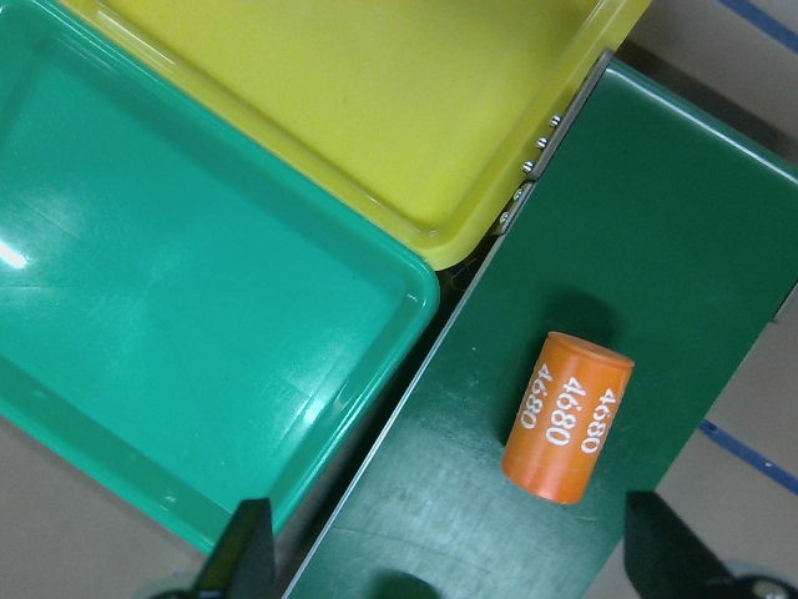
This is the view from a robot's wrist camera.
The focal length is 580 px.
Lateral offset direction of the green tray at column 206, row 317 relative to the TCP: left or right?
left

Please report the distance between the fingertips and the orange cylinder. Give it in inches.
6.1

how far forward along the tool axis is the green tray at column 206, row 317 relative to the finger tips
Give it in inches.
9.5

Tell me whether the green tray at column 206, row 317 is above or below the gripper axis in the wrist view, and how far. Give it in inches. Use signs: + is down.
-0.7

